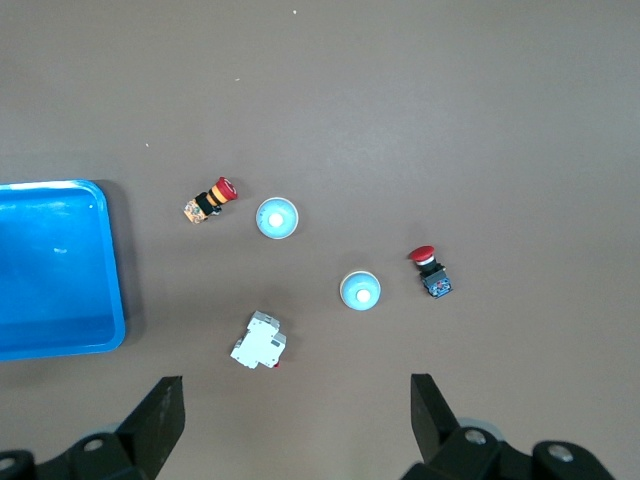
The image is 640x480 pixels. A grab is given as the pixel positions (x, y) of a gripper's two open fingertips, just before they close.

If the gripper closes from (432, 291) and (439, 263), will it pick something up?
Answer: No

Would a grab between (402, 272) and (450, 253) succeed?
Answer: Yes

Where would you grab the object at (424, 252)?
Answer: [[413, 278], [445, 262]]

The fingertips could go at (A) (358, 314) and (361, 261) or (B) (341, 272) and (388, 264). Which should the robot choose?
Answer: A

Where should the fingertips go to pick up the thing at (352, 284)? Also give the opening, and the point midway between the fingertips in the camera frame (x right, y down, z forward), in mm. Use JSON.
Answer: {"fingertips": [[336, 299], [382, 277]], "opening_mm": 80, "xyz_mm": [58, 74, 611]}

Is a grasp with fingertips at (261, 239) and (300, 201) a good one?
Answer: Yes

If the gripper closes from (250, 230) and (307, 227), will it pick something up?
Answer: Yes

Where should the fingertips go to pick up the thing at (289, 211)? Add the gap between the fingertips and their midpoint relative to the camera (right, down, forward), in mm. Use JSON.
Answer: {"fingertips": [[257, 200], [298, 235]], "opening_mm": 81, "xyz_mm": [-68, -36, 590]}

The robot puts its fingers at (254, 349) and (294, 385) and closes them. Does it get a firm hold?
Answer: No

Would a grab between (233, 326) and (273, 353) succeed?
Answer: No

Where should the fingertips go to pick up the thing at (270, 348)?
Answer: [[241, 327], [287, 352]]

